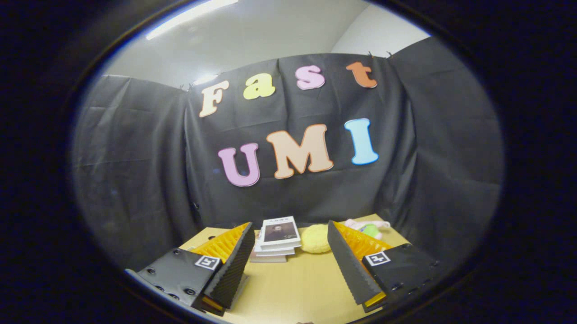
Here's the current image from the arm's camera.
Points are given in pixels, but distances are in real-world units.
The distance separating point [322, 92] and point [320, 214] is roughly 0.883 metres.
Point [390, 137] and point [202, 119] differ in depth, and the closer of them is point [390, 137].
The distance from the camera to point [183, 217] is 0.828 metres.
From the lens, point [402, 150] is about 0.752 metres away.
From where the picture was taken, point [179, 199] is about 0.837 metres away.
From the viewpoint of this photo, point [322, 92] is 0.806 metres away.
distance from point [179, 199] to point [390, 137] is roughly 1.518 metres
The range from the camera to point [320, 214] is 0.874 metres.
